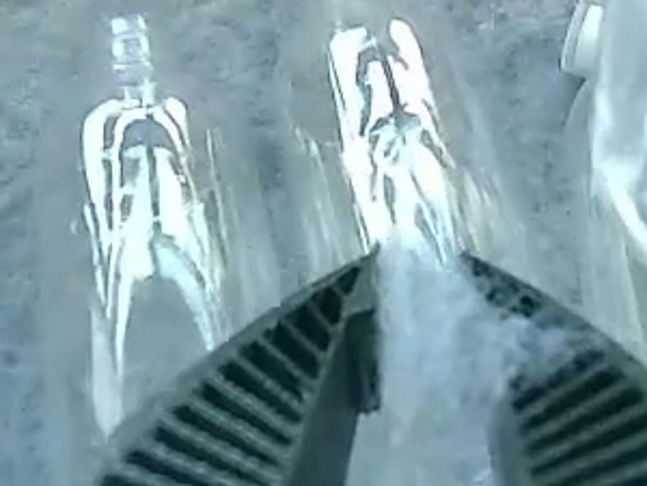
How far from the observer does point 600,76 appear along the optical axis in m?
0.21

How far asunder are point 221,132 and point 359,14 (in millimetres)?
45

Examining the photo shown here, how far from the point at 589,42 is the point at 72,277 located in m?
0.12

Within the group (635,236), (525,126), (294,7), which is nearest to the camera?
(635,236)

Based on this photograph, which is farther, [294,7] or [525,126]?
[294,7]

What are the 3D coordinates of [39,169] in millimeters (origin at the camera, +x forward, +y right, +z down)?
(226, -63, -17)

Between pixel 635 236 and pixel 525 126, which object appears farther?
pixel 525 126

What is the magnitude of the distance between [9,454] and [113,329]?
0.095 ft

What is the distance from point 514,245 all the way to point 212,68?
0.09 meters

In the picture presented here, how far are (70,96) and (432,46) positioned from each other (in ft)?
0.28

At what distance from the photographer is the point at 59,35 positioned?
24.4cm

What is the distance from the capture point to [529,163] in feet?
0.68

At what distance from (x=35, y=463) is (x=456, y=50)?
0.405 feet

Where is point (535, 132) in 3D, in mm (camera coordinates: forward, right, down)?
(211, 47, -24)

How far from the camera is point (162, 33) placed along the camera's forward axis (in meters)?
0.24

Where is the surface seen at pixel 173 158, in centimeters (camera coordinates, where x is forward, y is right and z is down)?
(21.7, -3.3, -1.9)

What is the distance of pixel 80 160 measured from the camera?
221mm

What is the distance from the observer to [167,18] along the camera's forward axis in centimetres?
24.1

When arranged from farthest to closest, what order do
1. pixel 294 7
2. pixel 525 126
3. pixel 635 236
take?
pixel 294 7 > pixel 525 126 > pixel 635 236

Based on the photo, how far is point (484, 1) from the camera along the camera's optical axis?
230 mm

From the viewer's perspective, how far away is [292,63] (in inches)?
8.99

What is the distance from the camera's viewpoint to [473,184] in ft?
0.67
